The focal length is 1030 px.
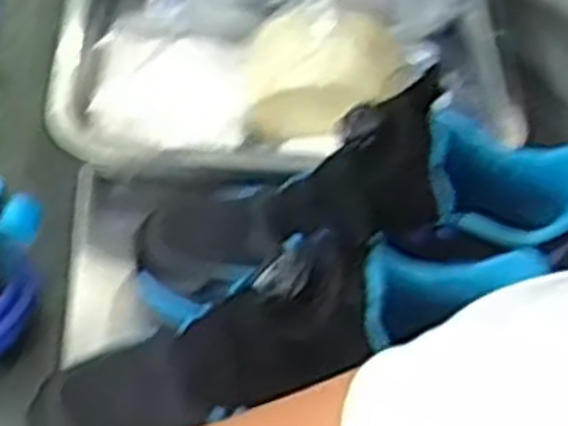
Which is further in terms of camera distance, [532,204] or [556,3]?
[556,3]

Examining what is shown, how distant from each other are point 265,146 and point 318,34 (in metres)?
0.07

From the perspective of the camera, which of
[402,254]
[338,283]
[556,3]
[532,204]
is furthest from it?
[556,3]

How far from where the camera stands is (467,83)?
2.205ft

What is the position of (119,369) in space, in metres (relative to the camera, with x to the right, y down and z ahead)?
(-0.076, 0.072, 0.471)

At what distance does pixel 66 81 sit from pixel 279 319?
0.761 ft

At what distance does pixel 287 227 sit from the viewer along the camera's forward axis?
0.52m

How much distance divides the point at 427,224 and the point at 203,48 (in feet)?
0.73

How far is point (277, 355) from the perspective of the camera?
0.43m

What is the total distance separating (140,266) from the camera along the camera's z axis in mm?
539

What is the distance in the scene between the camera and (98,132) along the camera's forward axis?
1.919 ft

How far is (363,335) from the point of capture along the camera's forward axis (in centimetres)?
41.6

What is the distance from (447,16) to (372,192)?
0.24 meters

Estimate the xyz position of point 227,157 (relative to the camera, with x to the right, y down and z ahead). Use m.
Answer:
(-0.031, -0.030, 0.566)

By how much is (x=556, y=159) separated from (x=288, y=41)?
170 millimetres

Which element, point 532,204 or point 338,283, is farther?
point 532,204

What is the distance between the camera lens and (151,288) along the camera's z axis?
538 millimetres

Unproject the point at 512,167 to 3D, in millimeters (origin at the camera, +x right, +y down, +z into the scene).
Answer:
(112, -23, 547)

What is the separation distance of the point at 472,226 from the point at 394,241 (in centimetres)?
3.5

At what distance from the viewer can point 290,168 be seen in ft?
1.86

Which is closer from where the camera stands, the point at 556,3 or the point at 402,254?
the point at 402,254

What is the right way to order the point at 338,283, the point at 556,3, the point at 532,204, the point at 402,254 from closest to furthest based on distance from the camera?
the point at 338,283
the point at 402,254
the point at 532,204
the point at 556,3

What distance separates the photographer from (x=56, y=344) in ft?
1.84
